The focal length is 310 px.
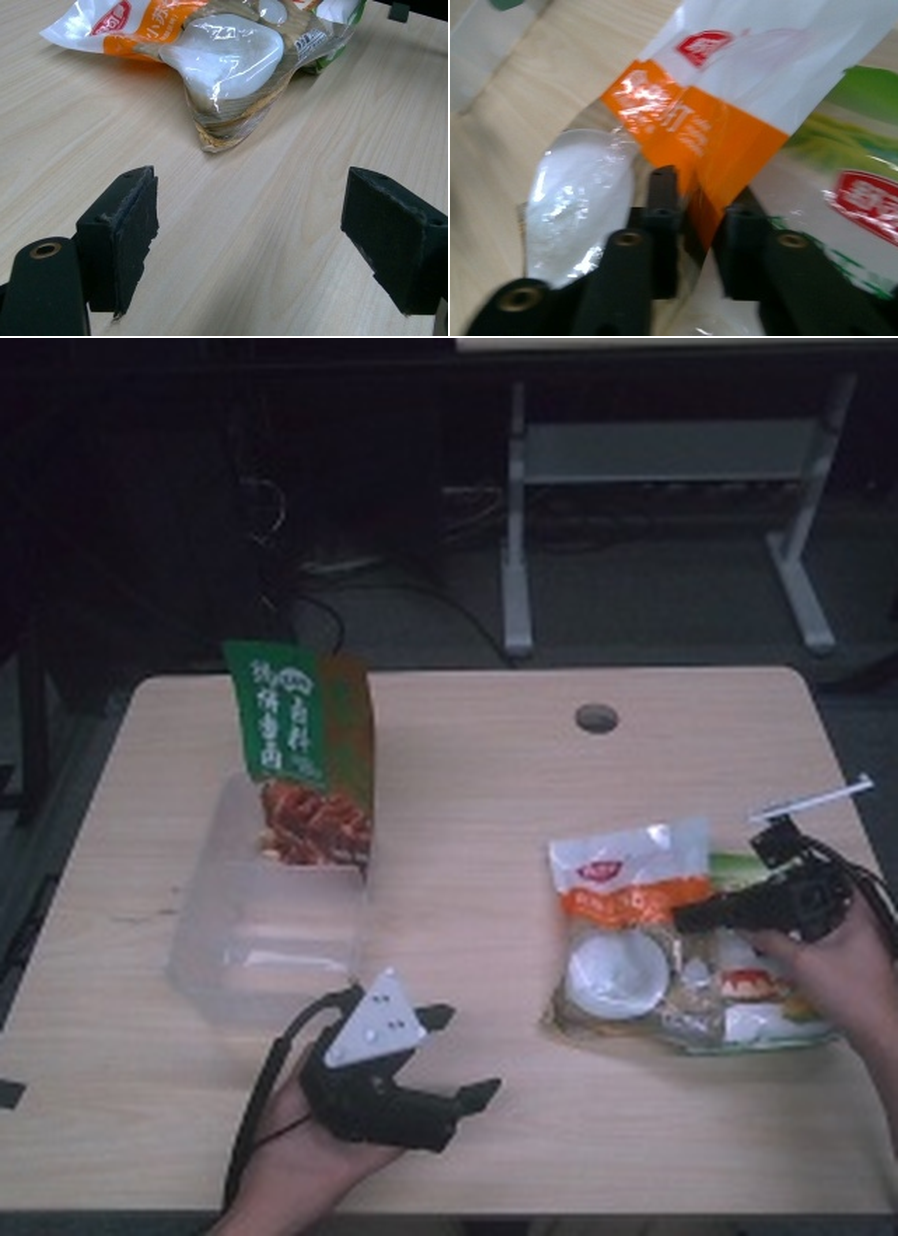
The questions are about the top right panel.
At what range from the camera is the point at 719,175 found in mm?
86

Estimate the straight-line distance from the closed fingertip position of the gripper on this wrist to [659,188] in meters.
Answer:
0.027

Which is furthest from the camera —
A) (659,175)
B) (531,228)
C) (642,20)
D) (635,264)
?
(642,20)

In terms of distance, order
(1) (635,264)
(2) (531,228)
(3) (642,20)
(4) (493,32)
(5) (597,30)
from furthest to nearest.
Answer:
1. (4) (493,32)
2. (5) (597,30)
3. (3) (642,20)
4. (2) (531,228)
5. (1) (635,264)

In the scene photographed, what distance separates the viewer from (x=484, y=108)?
29.1cm

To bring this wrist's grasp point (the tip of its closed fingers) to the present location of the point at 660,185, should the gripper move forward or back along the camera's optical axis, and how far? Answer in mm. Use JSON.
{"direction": "back", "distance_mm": 24}

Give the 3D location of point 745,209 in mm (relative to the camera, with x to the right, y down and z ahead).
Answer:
(18, 11, 78)

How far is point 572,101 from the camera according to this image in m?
0.232

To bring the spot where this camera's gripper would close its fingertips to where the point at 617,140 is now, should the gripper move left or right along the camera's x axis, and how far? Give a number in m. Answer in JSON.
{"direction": "left", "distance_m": 0.033}

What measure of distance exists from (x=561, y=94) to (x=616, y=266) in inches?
8.44

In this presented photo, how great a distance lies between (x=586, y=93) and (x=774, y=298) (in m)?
0.207

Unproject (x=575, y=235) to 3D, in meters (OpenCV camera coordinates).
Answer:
(-0.044, 0.030, 0.134)

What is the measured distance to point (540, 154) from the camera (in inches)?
8.96

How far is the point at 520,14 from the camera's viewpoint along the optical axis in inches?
11.22

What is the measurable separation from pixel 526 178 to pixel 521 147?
0.032 m

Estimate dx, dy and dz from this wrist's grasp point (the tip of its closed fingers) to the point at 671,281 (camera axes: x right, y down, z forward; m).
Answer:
(-0.005, 0.021, -0.040)

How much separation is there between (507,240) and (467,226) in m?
0.056

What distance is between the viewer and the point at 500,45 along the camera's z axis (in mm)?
288

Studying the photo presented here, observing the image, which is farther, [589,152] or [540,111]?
[540,111]

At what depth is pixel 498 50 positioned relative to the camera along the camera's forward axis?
289 millimetres

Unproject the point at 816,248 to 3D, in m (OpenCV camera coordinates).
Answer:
(0.031, 0.017, 0.067)

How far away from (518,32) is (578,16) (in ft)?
0.233

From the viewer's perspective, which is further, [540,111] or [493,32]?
[493,32]

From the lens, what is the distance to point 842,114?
0.127 meters

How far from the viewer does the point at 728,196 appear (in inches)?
3.27

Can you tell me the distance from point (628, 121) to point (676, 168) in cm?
5.7

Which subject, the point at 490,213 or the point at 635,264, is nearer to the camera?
the point at 635,264
